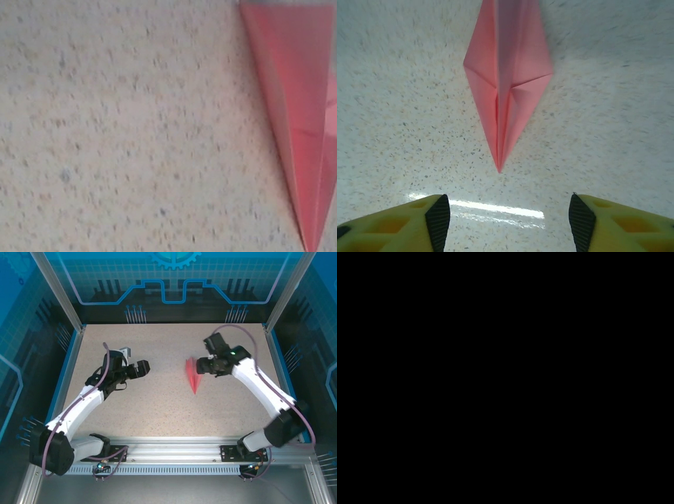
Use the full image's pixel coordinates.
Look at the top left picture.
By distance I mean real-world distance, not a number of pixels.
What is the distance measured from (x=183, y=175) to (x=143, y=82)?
0.230ft

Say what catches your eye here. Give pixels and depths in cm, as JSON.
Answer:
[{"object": "paper plane", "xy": [301, 101], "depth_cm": 36.9}]

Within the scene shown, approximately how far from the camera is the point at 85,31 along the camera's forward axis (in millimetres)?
304

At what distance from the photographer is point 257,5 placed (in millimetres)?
382

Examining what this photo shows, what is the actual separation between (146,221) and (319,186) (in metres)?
0.151

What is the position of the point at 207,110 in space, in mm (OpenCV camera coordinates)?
(28, -12, 352)

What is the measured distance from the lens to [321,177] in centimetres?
37.9

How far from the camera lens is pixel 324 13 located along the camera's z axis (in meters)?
0.343

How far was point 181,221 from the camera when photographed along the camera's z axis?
32.0cm

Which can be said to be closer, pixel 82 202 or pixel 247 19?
pixel 82 202

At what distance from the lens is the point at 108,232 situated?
0.945 feet

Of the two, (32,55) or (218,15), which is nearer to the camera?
(32,55)

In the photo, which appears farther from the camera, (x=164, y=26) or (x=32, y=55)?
(x=164, y=26)

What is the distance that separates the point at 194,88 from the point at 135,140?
67 mm

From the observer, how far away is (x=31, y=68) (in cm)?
27.7

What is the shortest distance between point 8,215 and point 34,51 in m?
0.100

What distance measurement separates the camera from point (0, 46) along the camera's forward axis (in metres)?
0.268

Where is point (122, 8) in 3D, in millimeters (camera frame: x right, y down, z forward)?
(-33, -85, 324)
